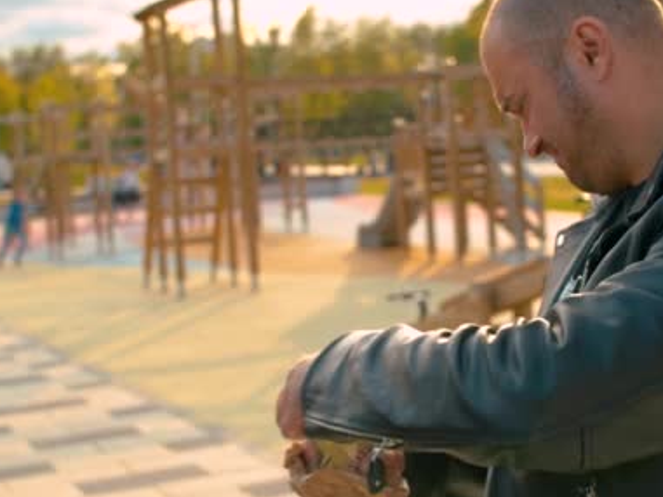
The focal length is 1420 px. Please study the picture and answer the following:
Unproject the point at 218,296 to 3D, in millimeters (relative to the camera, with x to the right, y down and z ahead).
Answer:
(-1192, 505, 15068)

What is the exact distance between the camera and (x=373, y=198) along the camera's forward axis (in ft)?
122

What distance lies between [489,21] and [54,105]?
21.2 m

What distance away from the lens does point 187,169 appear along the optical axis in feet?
78.4

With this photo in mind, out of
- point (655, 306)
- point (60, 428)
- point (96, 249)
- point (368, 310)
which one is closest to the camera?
point (655, 306)

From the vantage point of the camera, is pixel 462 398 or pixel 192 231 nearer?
pixel 462 398

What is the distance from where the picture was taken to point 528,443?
152cm

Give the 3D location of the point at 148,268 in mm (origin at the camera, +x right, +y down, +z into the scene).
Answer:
(-2090, 229, 16380)

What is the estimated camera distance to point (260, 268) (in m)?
18.1

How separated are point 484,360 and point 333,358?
20 centimetres

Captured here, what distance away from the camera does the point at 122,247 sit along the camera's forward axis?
77.4 feet

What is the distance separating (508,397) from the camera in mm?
1496

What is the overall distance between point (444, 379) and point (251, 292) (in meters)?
13.8

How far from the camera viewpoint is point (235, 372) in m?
9.87

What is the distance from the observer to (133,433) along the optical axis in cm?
778

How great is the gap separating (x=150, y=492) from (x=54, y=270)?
14.1 metres

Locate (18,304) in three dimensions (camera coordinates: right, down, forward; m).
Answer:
(-3.39, 0.61, 15.53)

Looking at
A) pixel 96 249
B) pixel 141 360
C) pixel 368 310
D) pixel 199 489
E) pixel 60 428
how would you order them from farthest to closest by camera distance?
pixel 96 249 > pixel 368 310 > pixel 141 360 > pixel 60 428 > pixel 199 489

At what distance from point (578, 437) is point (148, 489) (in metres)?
5.05

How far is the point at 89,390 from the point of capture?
31.0ft

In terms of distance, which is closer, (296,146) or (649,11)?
(649,11)

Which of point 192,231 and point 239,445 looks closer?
point 239,445

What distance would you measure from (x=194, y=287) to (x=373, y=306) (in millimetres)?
3374
